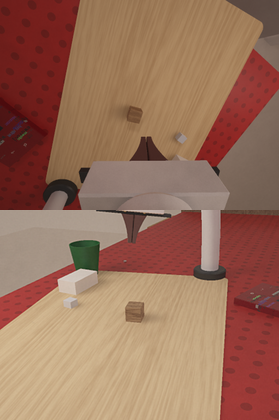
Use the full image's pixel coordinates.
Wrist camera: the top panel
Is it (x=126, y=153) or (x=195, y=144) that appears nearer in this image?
(x=126, y=153)

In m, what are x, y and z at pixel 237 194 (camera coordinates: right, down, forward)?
(1.591, 1.458, 1.923)

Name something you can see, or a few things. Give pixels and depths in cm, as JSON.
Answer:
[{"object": "block", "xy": [181, 138], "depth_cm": 35.5}, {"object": "cube", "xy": [134, 114], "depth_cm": 29.7}]

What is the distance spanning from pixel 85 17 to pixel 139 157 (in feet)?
0.977

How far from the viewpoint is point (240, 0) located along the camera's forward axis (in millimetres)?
430

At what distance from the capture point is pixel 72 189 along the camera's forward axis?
352 mm

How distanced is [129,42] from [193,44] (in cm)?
16.0

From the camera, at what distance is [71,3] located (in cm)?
24.6

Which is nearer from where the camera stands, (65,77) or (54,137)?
(65,77)

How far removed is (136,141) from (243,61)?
15.03 inches

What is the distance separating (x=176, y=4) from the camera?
0.271 m

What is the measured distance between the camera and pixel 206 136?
0.387m

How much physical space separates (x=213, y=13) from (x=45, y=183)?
654 mm

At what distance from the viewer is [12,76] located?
26.8 centimetres

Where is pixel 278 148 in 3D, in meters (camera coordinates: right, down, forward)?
(2.050, 0.632, 1.748)

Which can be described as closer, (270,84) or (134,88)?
(134,88)

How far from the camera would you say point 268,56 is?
4.327 feet

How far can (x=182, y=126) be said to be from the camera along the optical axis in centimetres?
36.4
